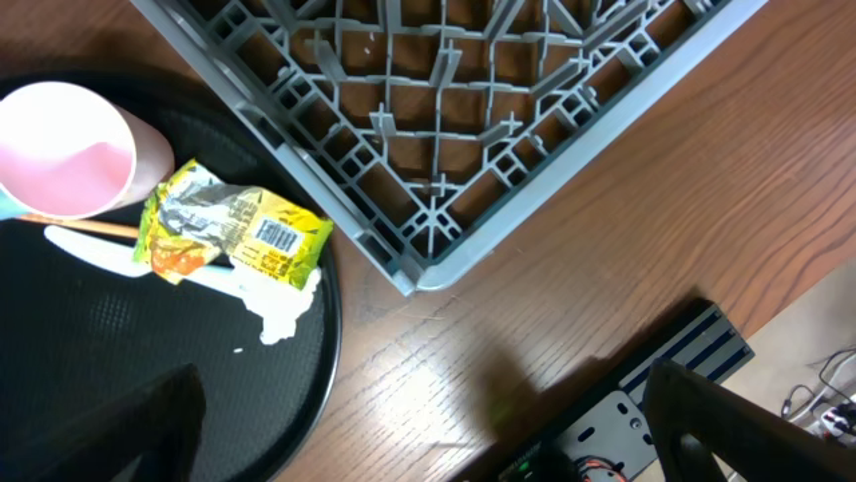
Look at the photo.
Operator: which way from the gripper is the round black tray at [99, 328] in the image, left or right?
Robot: left
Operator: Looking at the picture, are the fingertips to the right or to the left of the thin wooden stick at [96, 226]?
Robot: right
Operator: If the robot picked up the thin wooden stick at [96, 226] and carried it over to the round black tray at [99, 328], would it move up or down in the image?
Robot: down
